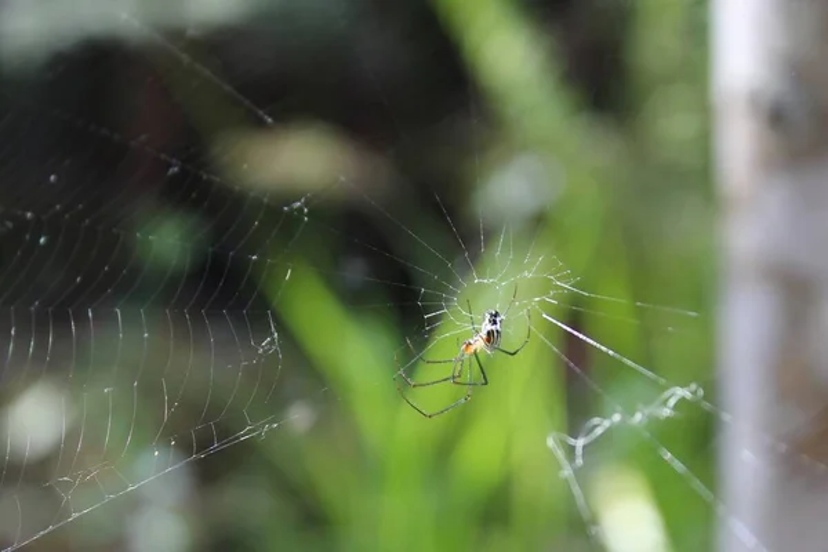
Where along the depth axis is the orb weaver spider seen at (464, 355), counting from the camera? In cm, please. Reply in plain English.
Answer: 15.7cm, roughly.
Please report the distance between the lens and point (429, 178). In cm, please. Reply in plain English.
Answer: 21.8cm from the camera.
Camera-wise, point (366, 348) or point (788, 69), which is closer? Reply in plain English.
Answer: That's point (788, 69).
